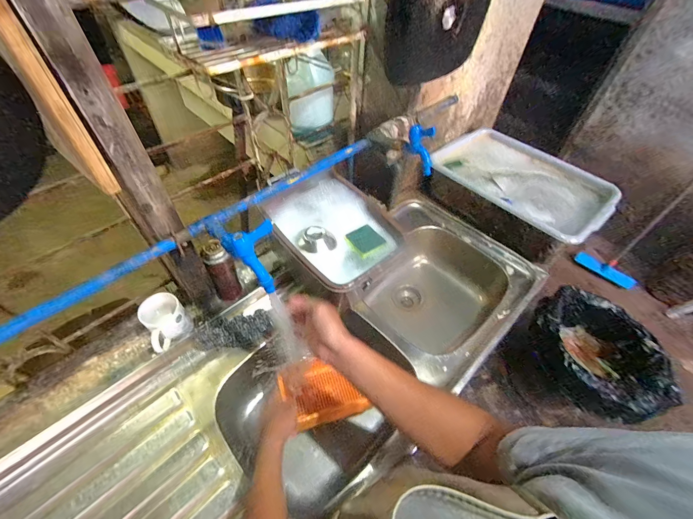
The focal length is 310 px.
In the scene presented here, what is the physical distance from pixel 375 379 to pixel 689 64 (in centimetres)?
194.7

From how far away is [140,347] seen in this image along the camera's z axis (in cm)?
70.4

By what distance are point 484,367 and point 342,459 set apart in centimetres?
87.9

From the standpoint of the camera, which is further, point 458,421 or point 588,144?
point 588,144

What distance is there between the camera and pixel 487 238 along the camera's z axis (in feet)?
3.117

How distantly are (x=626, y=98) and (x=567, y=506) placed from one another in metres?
1.984

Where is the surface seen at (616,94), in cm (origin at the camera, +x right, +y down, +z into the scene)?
(129.0, -78.7, 147.2)

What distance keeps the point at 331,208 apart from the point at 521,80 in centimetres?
185.6

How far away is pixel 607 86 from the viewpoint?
1437 millimetres

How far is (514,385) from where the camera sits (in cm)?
129.5

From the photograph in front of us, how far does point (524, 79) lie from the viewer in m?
1.864

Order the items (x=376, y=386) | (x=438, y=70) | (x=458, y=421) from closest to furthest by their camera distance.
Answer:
(x=458, y=421), (x=376, y=386), (x=438, y=70)

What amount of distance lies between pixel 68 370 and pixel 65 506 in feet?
0.828

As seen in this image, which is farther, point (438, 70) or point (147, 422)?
point (438, 70)

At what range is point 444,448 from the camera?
428mm

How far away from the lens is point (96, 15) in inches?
17.53

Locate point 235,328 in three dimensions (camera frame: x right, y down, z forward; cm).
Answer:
(-25.4, 15.8, 70.3)

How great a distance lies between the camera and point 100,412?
0.623 meters

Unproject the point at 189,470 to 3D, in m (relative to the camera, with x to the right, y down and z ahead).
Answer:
(-0.286, 0.384, 0.563)

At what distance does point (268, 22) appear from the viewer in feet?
1.758

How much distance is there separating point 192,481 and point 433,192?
98.7cm

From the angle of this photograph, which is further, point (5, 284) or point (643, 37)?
point (643, 37)

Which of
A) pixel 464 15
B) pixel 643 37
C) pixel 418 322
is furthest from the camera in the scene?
pixel 643 37
